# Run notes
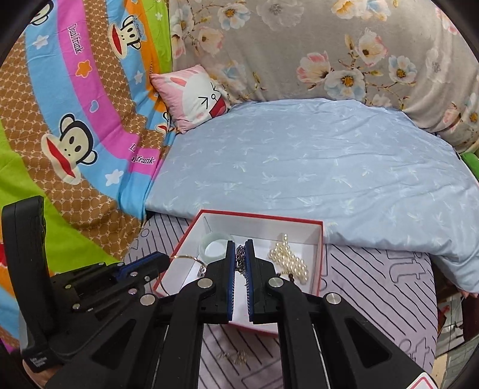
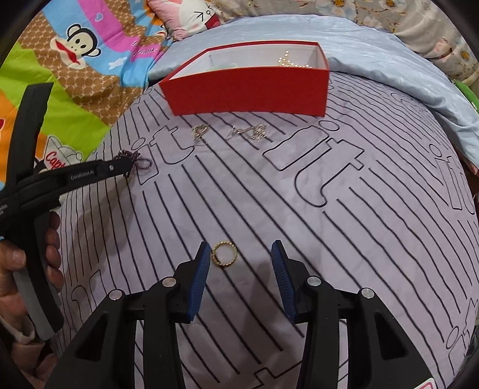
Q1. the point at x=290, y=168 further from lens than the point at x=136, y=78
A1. nope

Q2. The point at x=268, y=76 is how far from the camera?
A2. Around 17.2 centimetres.

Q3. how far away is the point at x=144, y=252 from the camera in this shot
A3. Approximately 15.6 centimetres.

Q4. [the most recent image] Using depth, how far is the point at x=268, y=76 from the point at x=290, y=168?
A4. 11.0 centimetres

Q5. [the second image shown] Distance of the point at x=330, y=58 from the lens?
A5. 24.4 centimetres.

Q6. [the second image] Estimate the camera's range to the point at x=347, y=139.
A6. 17.4 centimetres, roughly.

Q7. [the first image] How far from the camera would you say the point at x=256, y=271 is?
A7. 8.8 centimetres, roughly.

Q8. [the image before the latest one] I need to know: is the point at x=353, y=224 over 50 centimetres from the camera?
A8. nope

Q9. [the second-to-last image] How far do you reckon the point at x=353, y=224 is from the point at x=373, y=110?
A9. Somewhere around 77.0 centimetres.

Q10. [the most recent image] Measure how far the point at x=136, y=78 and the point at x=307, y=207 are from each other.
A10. My estimate is 54.5 centimetres.

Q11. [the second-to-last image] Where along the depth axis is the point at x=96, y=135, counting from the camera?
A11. Estimated at 43.6 centimetres.

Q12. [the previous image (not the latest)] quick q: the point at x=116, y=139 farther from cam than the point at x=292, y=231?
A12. yep

